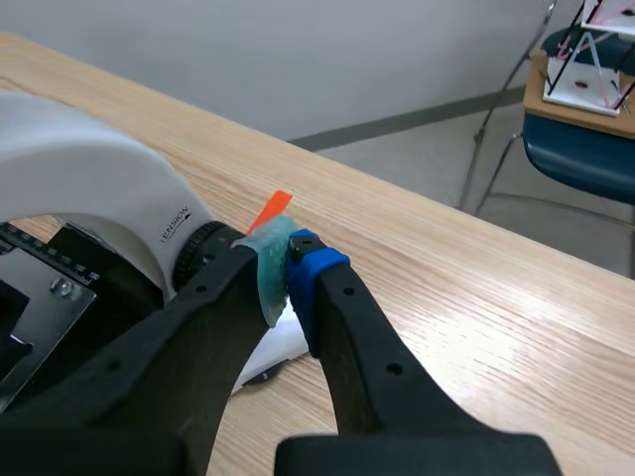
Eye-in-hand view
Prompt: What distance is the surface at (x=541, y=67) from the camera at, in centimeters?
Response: 100.3 centimeters.

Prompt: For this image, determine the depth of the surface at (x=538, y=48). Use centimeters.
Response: 113.7 centimeters.

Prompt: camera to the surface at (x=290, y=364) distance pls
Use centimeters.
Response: 35.2 centimeters.

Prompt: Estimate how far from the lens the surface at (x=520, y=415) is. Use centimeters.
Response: 32.5 centimeters.

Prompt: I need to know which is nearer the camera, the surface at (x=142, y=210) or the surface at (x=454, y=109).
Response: The surface at (x=142, y=210).

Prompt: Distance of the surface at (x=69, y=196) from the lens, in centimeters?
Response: 15.9 centimeters.

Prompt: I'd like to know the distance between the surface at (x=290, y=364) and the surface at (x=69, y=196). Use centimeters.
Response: 24.6 centimeters.

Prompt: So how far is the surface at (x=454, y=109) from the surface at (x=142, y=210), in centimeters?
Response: 158.8 centimeters.

